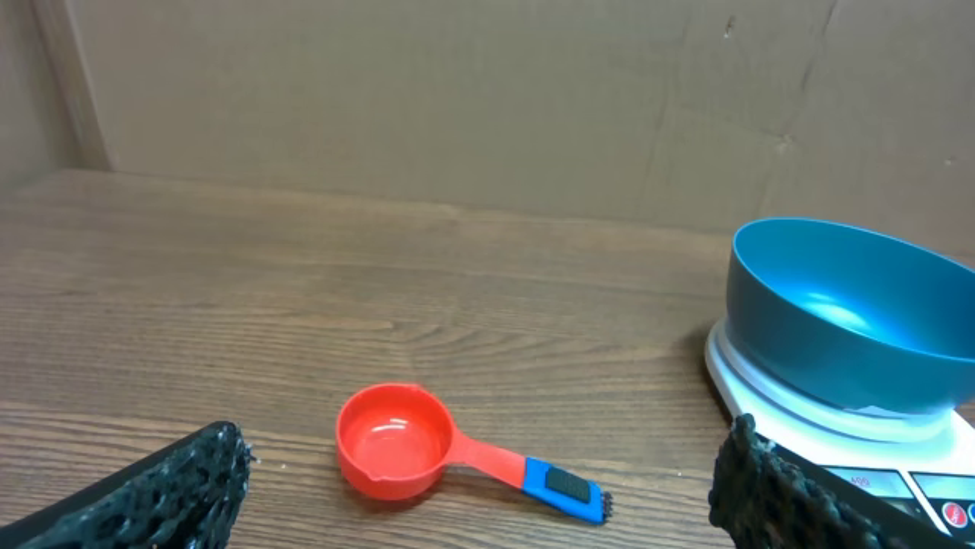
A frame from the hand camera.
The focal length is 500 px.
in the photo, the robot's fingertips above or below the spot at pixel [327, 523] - Above
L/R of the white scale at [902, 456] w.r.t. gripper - Right
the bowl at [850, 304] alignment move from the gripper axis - Right 11.1 in, then down 4.5 in
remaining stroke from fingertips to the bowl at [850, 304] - 10.3 in
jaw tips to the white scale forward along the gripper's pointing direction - 5.6 in
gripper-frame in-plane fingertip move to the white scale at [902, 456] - Right 9.7 in, then down 6.0 in
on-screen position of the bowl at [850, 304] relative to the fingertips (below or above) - Above
